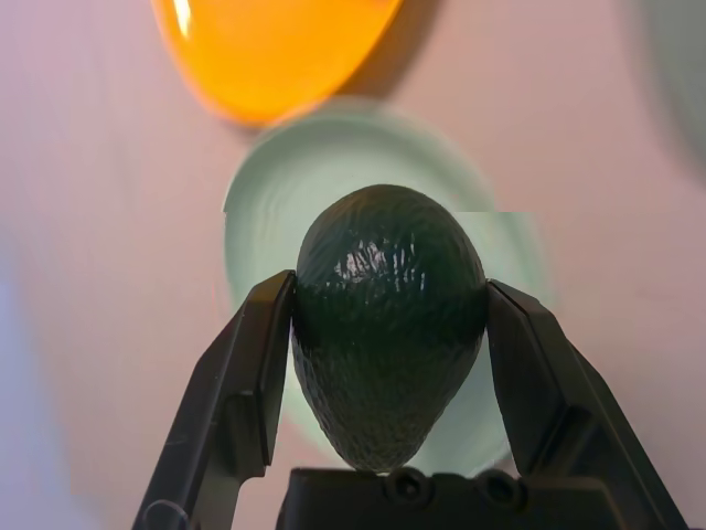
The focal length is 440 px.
1. Where in the image can you see the avocado?
column 388, row 338
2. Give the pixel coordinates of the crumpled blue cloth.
Not visible
3. Camera distance of pixel column 67, row 435 (cm)? No need to be exact. Number only.
57
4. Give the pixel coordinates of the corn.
No corn visible
